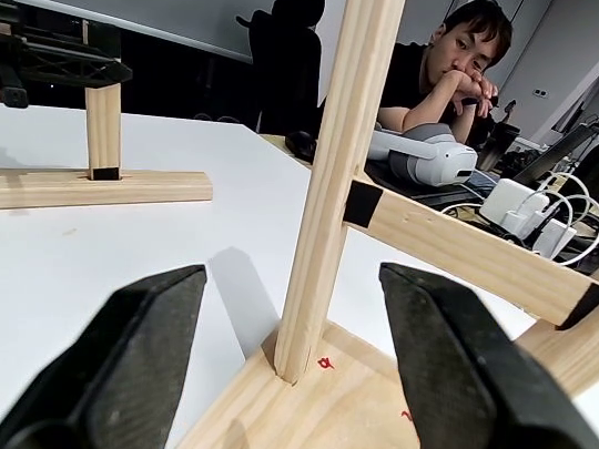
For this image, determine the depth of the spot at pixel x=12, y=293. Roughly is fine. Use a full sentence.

The spot at pixel x=12, y=293 lies at roughly 21 cm from the camera.

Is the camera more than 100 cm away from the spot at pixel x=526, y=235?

no

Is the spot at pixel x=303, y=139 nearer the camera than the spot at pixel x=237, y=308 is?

no

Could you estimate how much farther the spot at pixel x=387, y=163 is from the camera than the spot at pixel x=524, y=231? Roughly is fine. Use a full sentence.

The additional distance from the camera to the spot at pixel x=387, y=163, beyond the spot at pixel x=524, y=231, is 18 cm.

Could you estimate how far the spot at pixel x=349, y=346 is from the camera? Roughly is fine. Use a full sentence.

From where the picture was taken, the spot at pixel x=349, y=346 is about 22 cm away.

